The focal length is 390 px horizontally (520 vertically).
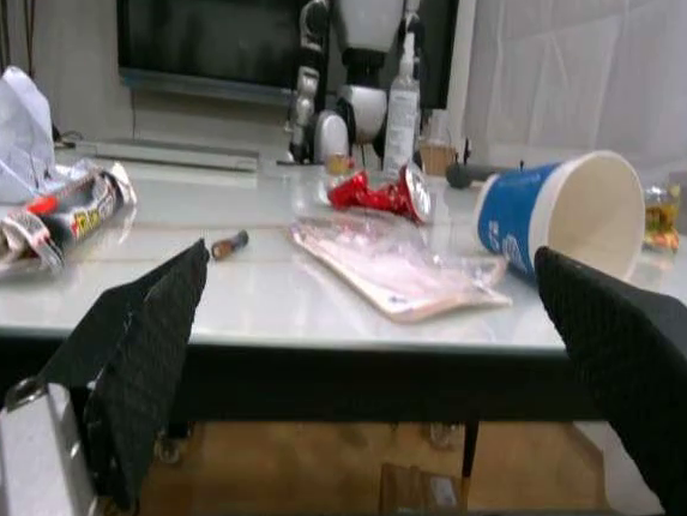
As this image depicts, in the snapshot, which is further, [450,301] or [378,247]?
[378,247]

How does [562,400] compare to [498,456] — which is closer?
[562,400]

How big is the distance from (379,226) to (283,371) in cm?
22.5

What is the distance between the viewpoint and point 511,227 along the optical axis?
12.58 inches

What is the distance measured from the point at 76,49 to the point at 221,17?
873 millimetres

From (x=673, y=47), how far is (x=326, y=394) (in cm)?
155.2

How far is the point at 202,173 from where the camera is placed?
0.58 m

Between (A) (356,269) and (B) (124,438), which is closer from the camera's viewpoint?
(B) (124,438)

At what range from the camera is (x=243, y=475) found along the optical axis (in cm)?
123.0

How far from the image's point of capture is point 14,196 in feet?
1.11

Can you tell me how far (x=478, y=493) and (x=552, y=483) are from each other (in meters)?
0.28

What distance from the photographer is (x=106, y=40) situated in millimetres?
2200

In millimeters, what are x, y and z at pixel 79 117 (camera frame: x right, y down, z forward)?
(-1588, -636, 2255)

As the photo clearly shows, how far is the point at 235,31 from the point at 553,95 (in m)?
1.67

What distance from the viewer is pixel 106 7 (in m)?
2.16

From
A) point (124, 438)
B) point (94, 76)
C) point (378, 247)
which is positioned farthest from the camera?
point (94, 76)

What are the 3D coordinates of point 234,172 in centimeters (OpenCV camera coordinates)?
(-18.2, -10.8, 64.2)

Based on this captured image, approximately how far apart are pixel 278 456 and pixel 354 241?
113.0 cm

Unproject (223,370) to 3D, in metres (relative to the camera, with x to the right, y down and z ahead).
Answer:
(-0.062, 0.043, 0.199)

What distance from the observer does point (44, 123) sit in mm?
340

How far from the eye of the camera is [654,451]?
0.09 meters

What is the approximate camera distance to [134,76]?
2137 mm

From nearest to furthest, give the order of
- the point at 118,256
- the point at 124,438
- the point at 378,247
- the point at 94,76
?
1. the point at 124,438
2. the point at 118,256
3. the point at 378,247
4. the point at 94,76
